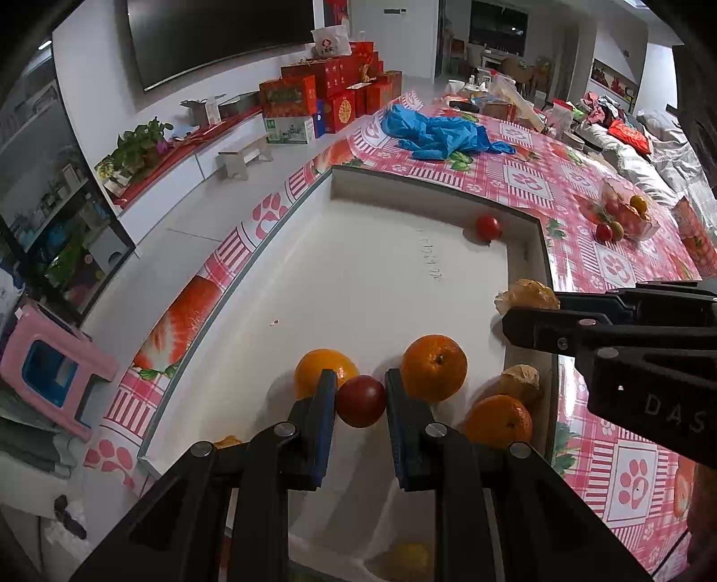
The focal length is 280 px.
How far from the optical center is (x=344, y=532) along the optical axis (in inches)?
4.46

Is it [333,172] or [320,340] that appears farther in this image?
[333,172]

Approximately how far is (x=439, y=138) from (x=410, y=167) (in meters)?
0.083

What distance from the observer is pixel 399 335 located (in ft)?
0.595

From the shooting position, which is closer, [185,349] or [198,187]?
[185,349]

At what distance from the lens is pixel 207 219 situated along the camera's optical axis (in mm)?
1159

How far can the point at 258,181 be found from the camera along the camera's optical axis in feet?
4.358

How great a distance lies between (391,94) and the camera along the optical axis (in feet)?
6.582

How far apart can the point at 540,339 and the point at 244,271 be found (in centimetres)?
17.5

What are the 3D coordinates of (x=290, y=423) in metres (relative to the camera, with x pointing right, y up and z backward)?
(-0.023, -0.037, -0.081)

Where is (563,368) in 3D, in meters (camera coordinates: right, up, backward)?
(0.153, -0.047, -0.165)

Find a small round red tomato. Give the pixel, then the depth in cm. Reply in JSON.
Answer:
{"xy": [361, 401], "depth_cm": 10.7}

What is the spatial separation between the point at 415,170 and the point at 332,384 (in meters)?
0.299

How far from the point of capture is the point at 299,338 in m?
0.181

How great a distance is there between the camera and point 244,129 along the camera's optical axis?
135.8cm

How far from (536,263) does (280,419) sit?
0.229m

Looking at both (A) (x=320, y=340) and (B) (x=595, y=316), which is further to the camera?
(A) (x=320, y=340)

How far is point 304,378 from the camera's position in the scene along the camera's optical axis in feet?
0.443
